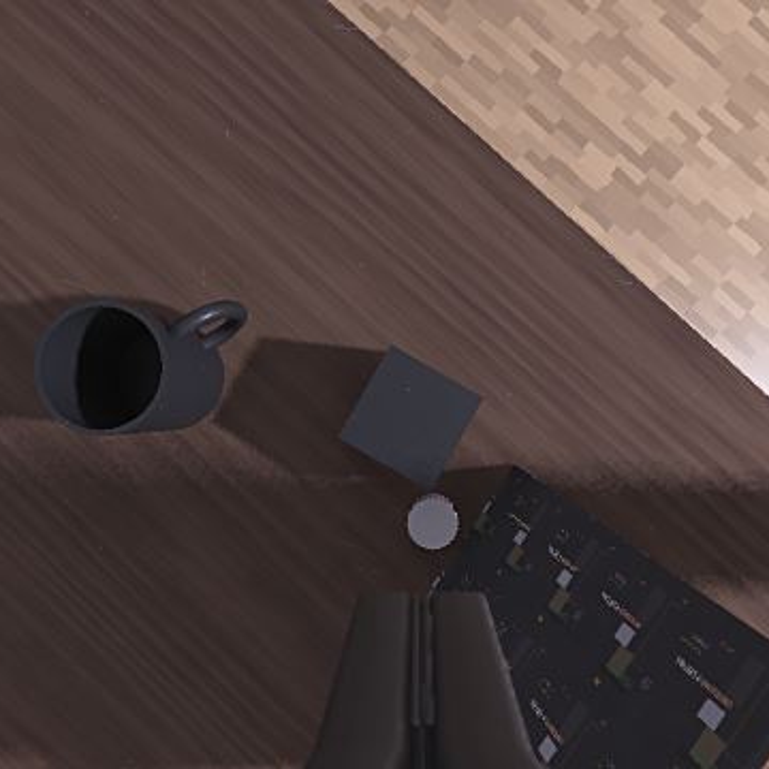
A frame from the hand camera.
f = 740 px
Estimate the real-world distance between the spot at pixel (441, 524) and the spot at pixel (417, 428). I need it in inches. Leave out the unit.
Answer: 2.7
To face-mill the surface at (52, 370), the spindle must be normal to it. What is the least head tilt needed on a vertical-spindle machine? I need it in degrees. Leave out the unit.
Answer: 90
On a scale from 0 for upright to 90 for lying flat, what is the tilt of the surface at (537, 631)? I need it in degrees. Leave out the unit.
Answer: 19
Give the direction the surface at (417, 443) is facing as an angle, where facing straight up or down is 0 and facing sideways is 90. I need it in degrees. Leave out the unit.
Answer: 0
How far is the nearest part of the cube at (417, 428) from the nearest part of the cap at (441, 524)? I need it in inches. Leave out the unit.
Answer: 0.3
